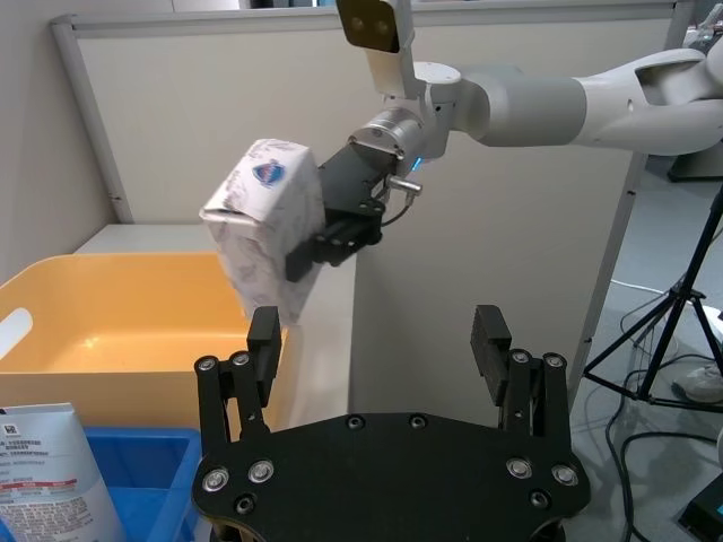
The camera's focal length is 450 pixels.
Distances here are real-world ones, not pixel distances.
[request] How distant is the point at column 124, row 513 from the point at column 415, row 338? Tell me briefly.
[reply] Roughly 671 millimetres.
[request] Along the viewing direction, how far away is the point at column 498, row 273? Answer in a sentence.
[reply] The point at column 498, row 273 sits about 874 millimetres away.
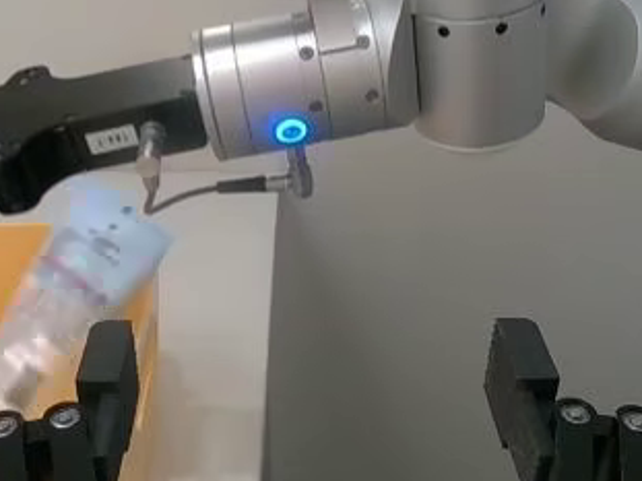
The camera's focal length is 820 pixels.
[request] How distant is the point at column 275, row 370 from the point at column 42, row 95? Tell me briefly.
[reply] Roughly 643 millimetres.
[request] Along the viewing direction, how far away is the point at column 1, row 9? Answer in a sentence.
[reply] The point at column 1, row 9 sits about 713 millimetres away.
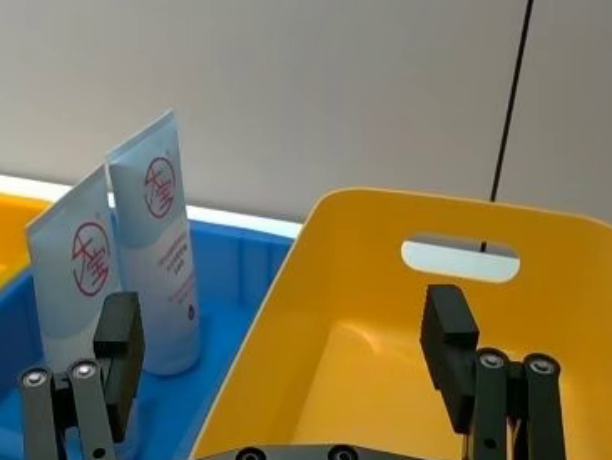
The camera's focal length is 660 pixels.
[request] How distant is the point at column 265, row 214 from the point at column 295, row 408? Tell me briefly.
[reply] Roughly 293 millimetres.
[request] Along the viewing direction, how far away is the point at column 265, row 214? Answer in a sentence.
[reply] The point at column 265, row 214 sits about 688 millimetres away.
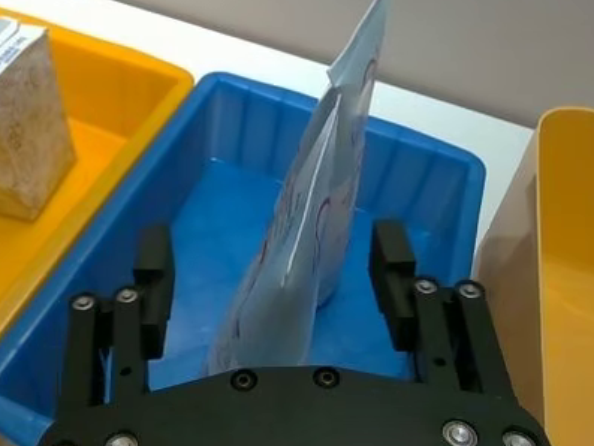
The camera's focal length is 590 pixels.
[request] How distant is the point at column 554, row 8 from the point at column 437, row 243? Tell me briefly.
[reply] Roughly 221 millimetres.
[request] Along the viewing direction, how far away is the point at column 554, row 8? Answer in a sentence.
[reply] The point at column 554, row 8 sits about 443 millimetres away.
